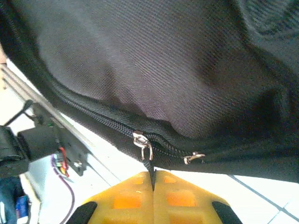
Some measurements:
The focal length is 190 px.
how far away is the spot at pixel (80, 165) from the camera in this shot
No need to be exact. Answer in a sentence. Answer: In this image, the depth of the spot at pixel (80, 165) is roughly 35 cm.
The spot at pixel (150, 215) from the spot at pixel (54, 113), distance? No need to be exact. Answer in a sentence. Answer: Going straight from the spot at pixel (150, 215) to the spot at pixel (54, 113) covers 38 cm.
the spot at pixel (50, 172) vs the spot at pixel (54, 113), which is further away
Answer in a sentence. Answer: Of the spot at pixel (50, 172) and the spot at pixel (54, 113), the more remote from the camera is the spot at pixel (50, 172).
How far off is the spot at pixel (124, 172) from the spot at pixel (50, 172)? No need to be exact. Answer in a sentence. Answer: The direct distance between the spot at pixel (50, 172) and the spot at pixel (124, 172) works out to 32 cm.
